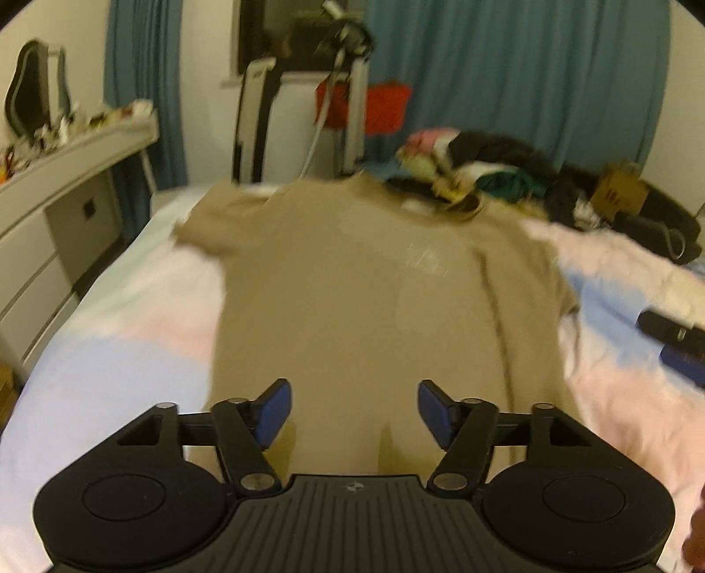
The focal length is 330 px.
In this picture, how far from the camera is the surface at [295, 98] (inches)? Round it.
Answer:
Looks like 54 in.
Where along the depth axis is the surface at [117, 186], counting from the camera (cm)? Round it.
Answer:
Around 137 cm.
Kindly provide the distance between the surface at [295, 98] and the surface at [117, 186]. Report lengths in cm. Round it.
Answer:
Estimated: 110 cm.
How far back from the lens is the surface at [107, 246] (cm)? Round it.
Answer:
Looks like 141 cm.
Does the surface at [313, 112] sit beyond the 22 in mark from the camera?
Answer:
yes
